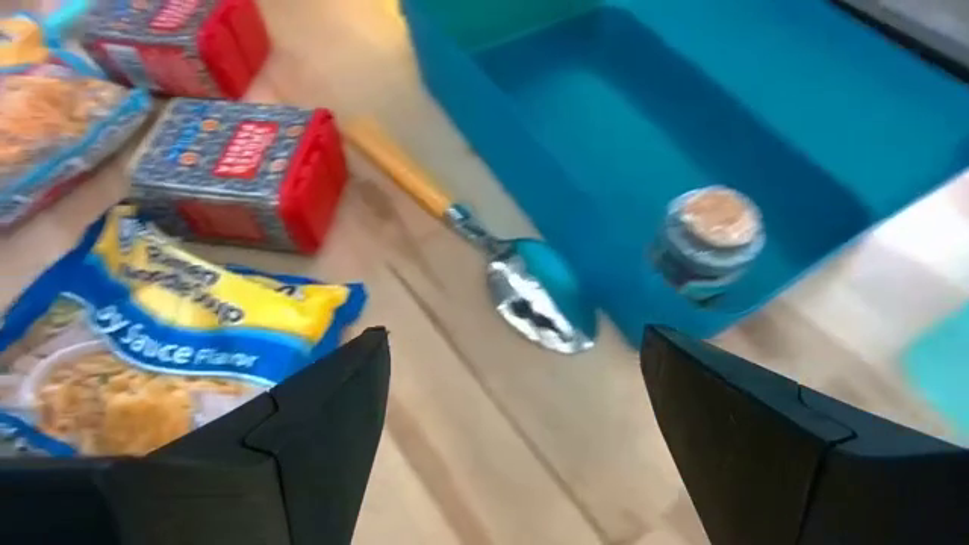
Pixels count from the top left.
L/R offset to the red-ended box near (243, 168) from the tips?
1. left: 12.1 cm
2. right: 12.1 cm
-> 1. left: 12.1 cm
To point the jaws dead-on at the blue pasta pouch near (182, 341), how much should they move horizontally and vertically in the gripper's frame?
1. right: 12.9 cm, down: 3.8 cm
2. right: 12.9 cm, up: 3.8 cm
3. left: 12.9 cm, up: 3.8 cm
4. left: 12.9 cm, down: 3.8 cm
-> 4. left: 12.9 cm, down: 3.8 cm
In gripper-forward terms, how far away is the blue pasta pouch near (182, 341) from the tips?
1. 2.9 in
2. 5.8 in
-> 1. 2.9 in
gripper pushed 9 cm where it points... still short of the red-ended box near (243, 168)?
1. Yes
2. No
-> 1. Yes
